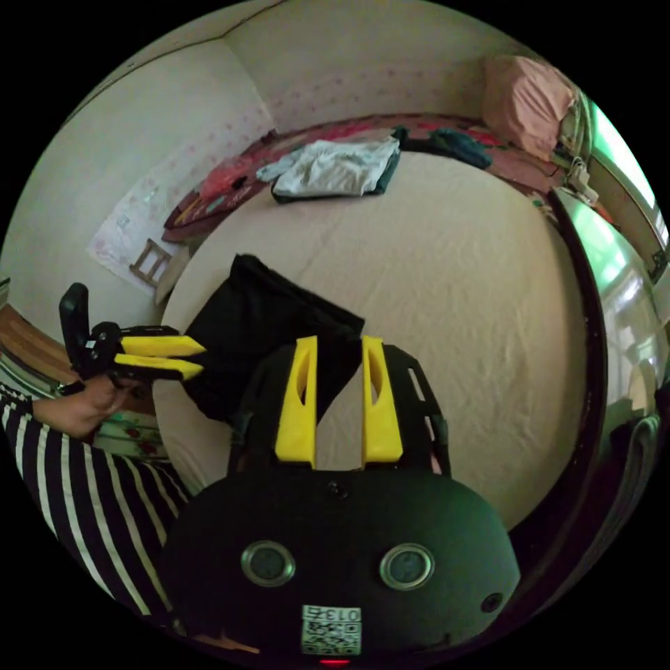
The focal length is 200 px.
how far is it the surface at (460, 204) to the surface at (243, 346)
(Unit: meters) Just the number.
0.48
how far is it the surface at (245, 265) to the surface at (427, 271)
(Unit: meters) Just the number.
0.32
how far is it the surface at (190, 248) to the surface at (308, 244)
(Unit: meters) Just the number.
1.59
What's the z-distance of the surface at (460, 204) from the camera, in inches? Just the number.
11
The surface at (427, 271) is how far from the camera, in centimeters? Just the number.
26
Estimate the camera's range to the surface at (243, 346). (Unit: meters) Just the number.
0.30
